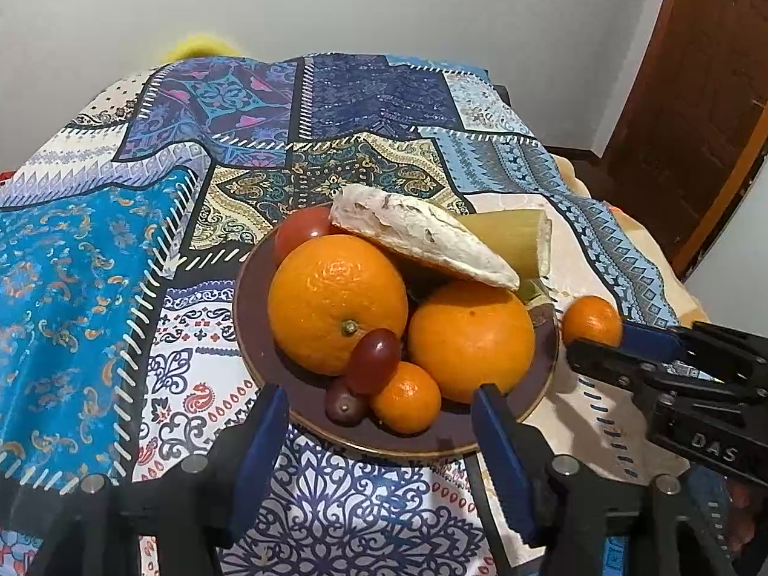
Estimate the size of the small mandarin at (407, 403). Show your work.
Actual span ≈ 3.0 cm
Endpoints: (388, 428), (430, 375)
Span in pixels = √((430 − 388)² + (428 − 375)²) = 68 px
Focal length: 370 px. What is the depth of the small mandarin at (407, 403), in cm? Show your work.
Distance from the camera = focal length × actual span / span in pixels = 370 × 3.0 / 68 = 16.3 cm
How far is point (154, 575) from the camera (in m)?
0.109
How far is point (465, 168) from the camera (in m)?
0.388
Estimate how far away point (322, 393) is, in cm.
17.7
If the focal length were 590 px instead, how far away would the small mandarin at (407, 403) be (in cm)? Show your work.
Distance from the camera = focal length × actual span / span in pixels = 590 × 3.0 / 68 = 26.0 cm
